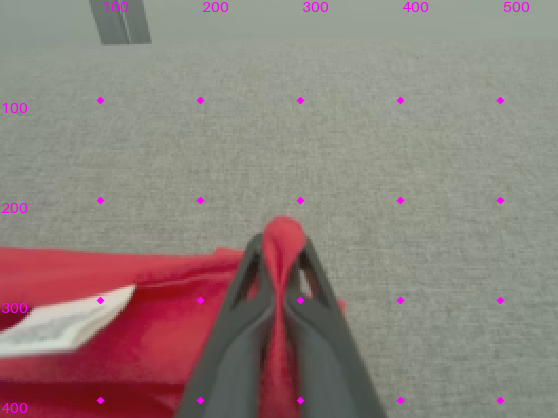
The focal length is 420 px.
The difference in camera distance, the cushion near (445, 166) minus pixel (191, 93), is -5.3 cm.
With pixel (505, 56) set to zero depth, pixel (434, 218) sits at -13.0 cm.
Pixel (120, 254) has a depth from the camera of 16.2 cm.
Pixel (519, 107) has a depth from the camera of 25.0 cm.
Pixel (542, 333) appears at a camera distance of 14.4 cm.
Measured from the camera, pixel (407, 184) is 19.6 cm away.
